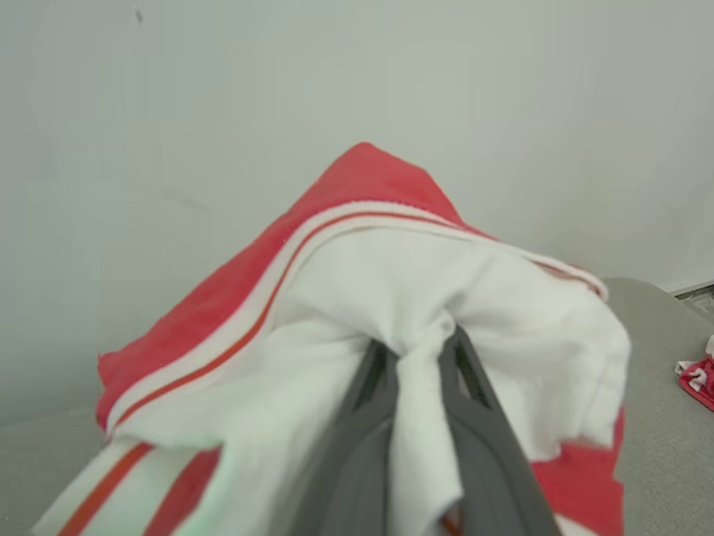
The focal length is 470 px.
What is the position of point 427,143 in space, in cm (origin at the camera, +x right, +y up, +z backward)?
(8.3, 14.6, -55.7)

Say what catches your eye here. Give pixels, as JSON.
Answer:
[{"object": "garment", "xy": [409, 319]}]

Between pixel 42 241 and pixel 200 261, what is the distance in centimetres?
14.0

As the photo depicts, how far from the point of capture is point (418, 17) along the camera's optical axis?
18.24 inches

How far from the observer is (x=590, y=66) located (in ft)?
1.92

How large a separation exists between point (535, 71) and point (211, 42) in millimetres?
369

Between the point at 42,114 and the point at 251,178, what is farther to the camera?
the point at 251,178

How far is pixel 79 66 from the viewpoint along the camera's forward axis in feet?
1.26

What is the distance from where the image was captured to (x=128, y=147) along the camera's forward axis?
1.423 ft

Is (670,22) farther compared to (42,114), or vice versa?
(670,22)

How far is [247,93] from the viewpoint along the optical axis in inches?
17.49

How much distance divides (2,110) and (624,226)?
2.947ft

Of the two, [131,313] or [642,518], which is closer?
[642,518]

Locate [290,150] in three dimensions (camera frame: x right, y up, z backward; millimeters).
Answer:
(-67, 118, -494)

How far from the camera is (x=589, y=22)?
1.782ft

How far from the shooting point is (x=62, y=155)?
0.42m

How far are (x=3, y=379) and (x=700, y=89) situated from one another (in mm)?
1012

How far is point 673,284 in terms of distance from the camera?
1.11 meters
